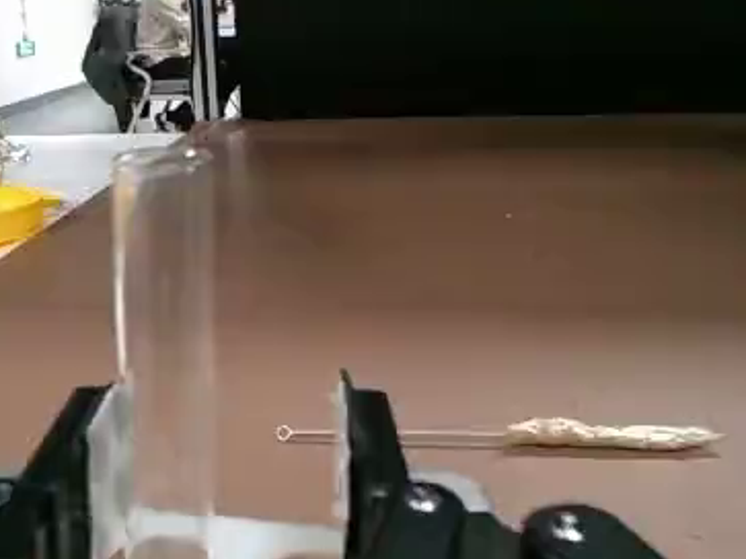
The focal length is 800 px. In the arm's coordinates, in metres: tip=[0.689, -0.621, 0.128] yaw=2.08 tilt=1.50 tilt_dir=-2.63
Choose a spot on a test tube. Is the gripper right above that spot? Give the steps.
Test tube: pixel (161, 185)
Spot straight below the gripper: below the image
Error right in the image ~ -0.013 m
Error up in the image ~ 0.014 m
Image right, in the arm's axes = (cos(yaw), sin(yaw)) = (cos(2.08), sin(2.08)) = (-0.487, 0.873)
Image up, in the arm's axes = (-sin(yaw), cos(yaw)) = (-0.873, -0.487)
Move = error right * image right + error up * image up = -0.013 * (-0.487, 0.873) + 0.014 * (-0.873, -0.487) = (-0.006, -0.018) m
New position = tip + move = (0.689, -0.621) + (-0.006, -0.018) = (0.683, -0.639) m
Distance to move = sqrt((-0.006)**2 + (-0.018)**2) = 0.019 m
Lined up (within 0.02 m)? 0.019 < 0.02, so yes
